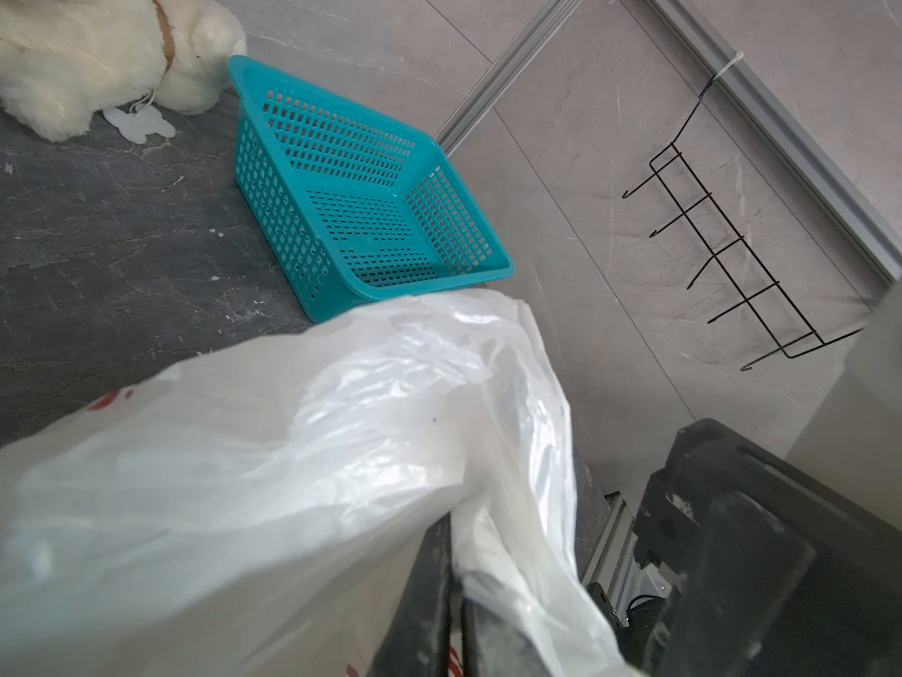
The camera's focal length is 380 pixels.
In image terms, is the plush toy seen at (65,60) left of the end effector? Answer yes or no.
Yes
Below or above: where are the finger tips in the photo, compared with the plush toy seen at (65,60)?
Below
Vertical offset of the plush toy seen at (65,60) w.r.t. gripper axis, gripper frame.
Up 0.125 meters
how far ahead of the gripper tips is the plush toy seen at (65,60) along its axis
0.274 meters
